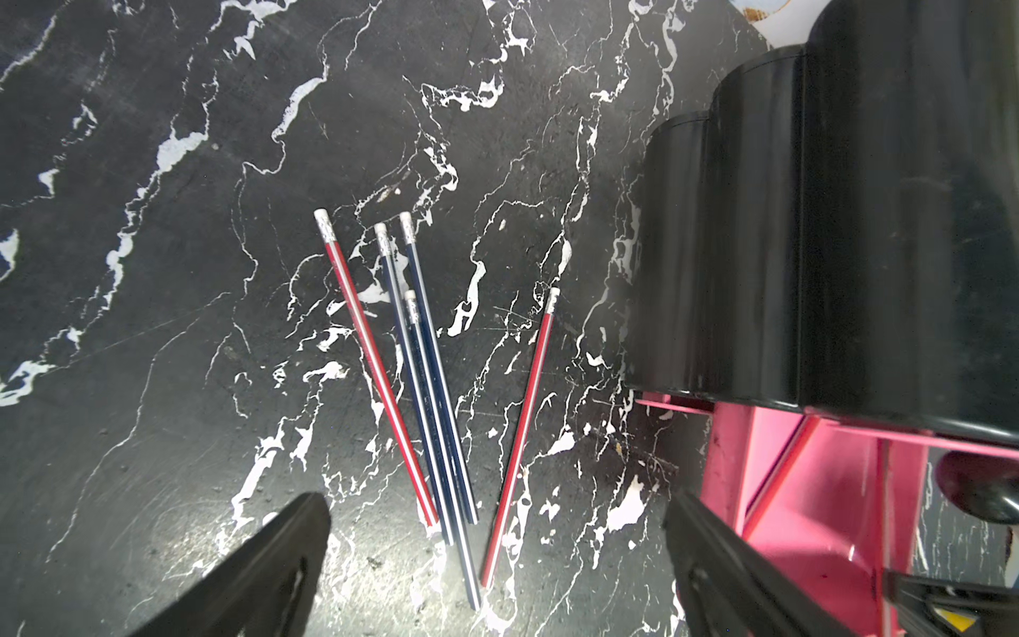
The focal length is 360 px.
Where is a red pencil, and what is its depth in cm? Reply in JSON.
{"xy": [337, 259], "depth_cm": 20.7}
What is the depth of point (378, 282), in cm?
22.0
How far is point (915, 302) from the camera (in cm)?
12.6
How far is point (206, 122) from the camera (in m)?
0.196
